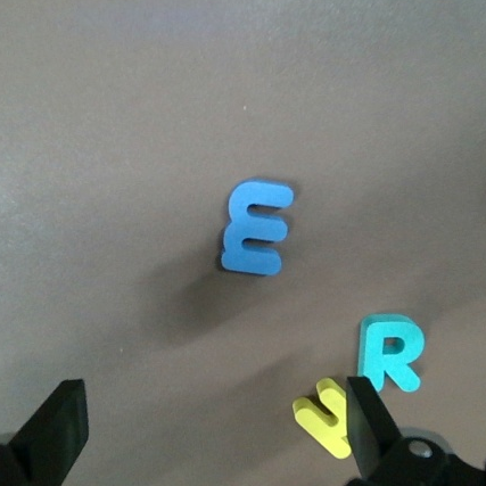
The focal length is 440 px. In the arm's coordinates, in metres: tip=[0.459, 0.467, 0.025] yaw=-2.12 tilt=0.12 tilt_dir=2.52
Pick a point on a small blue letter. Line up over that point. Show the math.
Small blue letter: pixel (260, 261)
Where the gripper would land: (221, 344)
Offset right in the picture ≈ 0.016 m
Offset up in the picture ≈ 0.040 m
Picture right, in the arm's axes = (cos(yaw), sin(yaw)) = (cos(-2.12), sin(-2.12)) = (-0.522, -0.853)
Picture up, in the arm's axes = (-sin(yaw), cos(yaw)) = (0.853, -0.522)
Move = offset right × picture right + offset up × picture up = 0.016 × (-0.522, -0.853) + 0.040 × (0.853, -0.522) = (0.026, -0.035) m
Target = tip + move = (0.459, 0.467) + (0.026, -0.035) = (0.485, 0.432) m
Length of the move = √(0.026² + (-0.035)²) = 0.044 m
Lined up before the move (within 0.02 m)? 0.044 ≥ 0.02, so no
